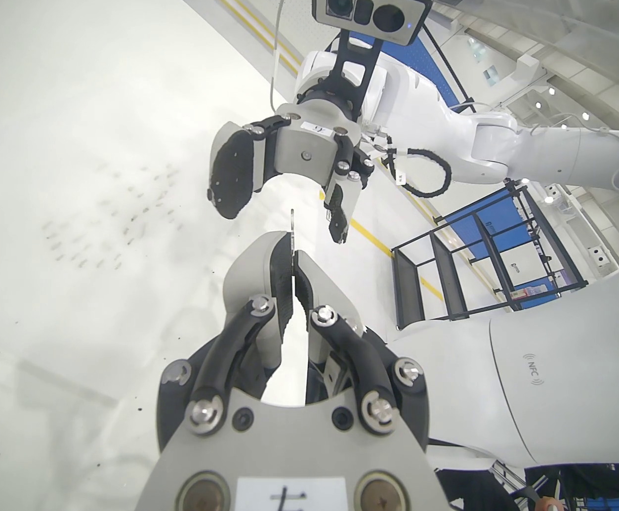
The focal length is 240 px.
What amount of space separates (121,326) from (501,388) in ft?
1.436

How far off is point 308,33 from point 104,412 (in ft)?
10.351

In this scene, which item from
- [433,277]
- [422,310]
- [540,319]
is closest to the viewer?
[540,319]

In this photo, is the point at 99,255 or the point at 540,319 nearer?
the point at 99,255

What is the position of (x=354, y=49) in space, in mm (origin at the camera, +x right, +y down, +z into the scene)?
(37, -167, 186)

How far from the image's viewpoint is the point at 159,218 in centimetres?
22.5

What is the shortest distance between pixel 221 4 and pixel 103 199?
2964 millimetres

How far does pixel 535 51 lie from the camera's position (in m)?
3.655

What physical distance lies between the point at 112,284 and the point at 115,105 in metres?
0.201

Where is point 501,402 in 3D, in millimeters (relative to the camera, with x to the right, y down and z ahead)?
(252, 193, 299)

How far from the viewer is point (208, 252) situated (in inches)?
9.98

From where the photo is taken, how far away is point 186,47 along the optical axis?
357 mm

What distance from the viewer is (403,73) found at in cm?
26.6

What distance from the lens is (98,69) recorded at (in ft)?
0.760

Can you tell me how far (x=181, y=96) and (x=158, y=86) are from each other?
3.0 cm

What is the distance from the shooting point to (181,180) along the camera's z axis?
0.851 ft

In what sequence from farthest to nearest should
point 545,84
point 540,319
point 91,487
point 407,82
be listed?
point 545,84 → point 540,319 → point 407,82 → point 91,487

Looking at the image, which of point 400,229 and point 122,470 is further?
point 400,229

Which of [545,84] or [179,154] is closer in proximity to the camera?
[179,154]

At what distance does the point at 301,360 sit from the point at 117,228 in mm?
245

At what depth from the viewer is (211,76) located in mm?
374

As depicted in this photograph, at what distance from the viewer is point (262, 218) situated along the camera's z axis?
13.31 inches

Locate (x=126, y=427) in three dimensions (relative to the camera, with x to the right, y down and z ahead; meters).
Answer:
(-0.131, 0.123, 0.154)
